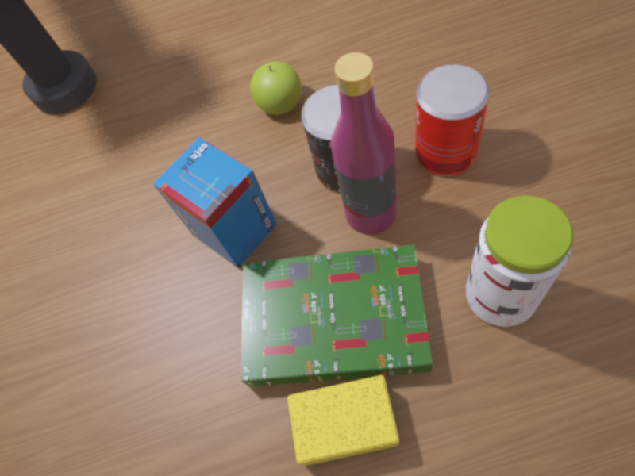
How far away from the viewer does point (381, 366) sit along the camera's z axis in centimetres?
50.4

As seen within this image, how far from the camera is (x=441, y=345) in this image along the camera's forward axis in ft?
1.754

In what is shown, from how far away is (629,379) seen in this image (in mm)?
494

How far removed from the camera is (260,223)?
594 mm

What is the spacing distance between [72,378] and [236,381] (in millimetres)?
187

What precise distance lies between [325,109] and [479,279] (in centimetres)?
23.4

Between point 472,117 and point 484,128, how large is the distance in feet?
0.410

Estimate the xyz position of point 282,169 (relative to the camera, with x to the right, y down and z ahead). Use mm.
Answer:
(-45, -87, 664)

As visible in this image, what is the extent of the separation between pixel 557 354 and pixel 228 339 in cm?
33.5

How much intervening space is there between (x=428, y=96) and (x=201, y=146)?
241 millimetres

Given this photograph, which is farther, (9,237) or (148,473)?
(9,237)

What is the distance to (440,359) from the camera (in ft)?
1.734

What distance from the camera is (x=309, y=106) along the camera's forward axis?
560 mm

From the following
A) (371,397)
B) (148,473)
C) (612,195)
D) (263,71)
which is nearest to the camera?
(371,397)

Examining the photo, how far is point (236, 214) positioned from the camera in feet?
1.786

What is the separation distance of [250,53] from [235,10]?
0.328 feet

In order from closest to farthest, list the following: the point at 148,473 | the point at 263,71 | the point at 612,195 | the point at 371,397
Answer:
the point at 371,397
the point at 148,473
the point at 612,195
the point at 263,71

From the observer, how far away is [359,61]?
0.415 m

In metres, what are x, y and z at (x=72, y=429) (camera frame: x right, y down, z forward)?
(-0.256, 0.201, 0.552)

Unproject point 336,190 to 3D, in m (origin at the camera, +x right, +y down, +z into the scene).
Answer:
(0.022, -0.057, 0.631)

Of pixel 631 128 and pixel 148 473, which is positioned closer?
pixel 148 473

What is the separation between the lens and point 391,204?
0.566 meters
